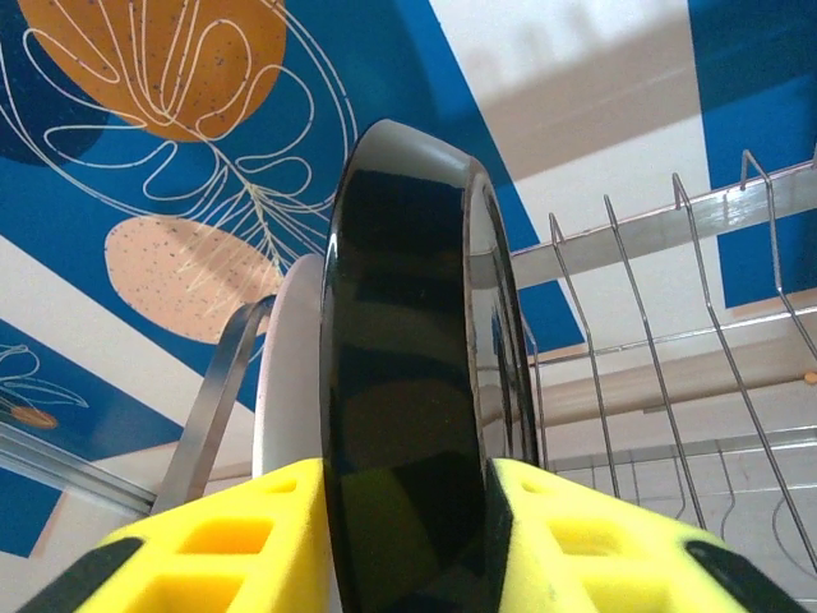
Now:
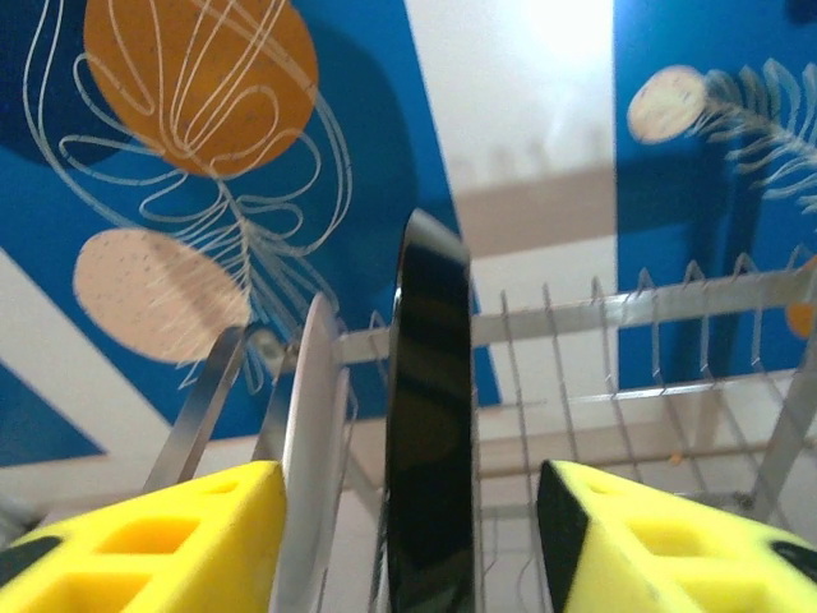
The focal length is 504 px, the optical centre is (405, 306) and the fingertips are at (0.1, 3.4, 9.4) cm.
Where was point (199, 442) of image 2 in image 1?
[213, 435]
